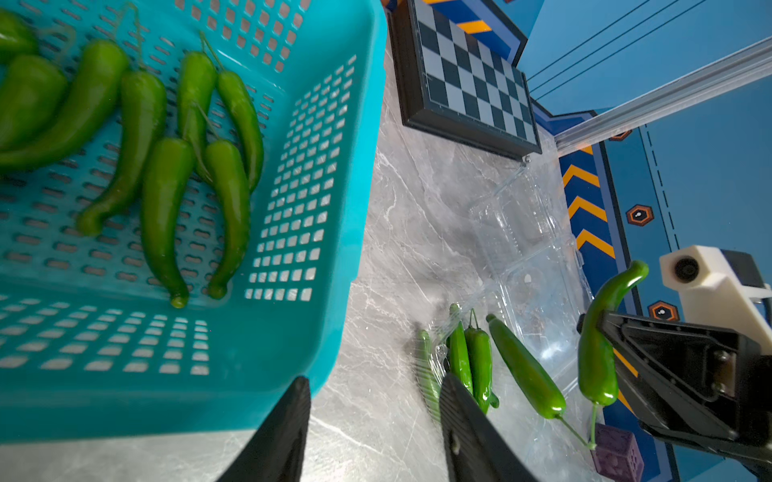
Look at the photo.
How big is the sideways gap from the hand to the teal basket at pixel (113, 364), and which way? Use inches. left 4 inches
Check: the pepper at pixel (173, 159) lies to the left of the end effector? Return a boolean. true
